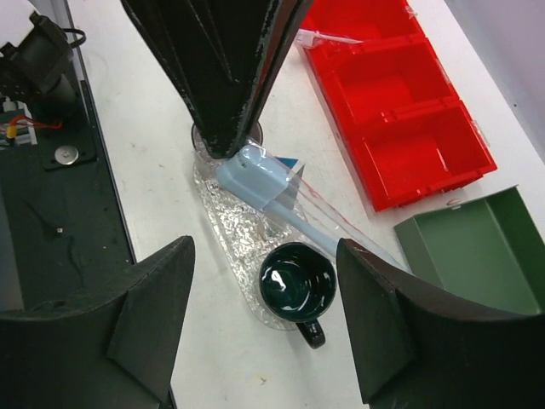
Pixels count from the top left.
more distant: point (449, 394) or the dark green cup near (298, 281): the dark green cup near (298, 281)
camera depth of the tray near (223, 213): 47.4 centimetres
point (226, 221) depth estimate: 47.2 centimetres
camera-to-point (71, 91) distance: 46.0 centimetres
